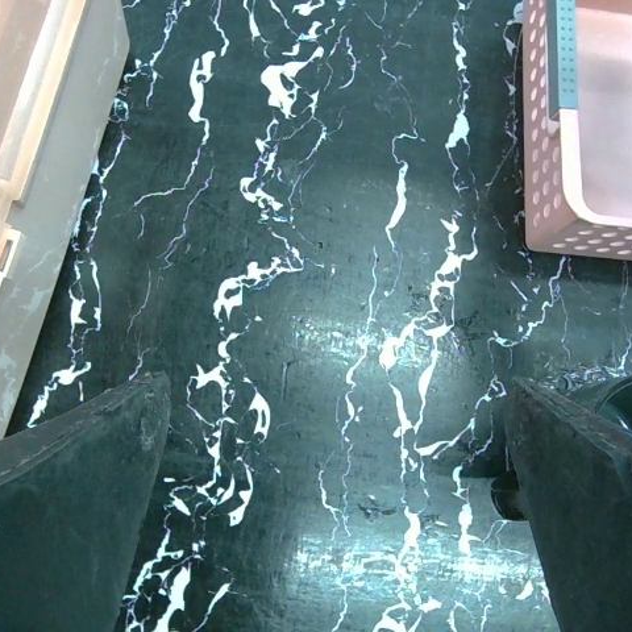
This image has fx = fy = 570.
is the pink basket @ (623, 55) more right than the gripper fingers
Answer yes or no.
Yes
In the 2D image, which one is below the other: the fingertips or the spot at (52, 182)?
The fingertips
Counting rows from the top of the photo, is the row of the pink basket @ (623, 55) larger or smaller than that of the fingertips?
Smaller
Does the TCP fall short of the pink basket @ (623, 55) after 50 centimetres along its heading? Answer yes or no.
No
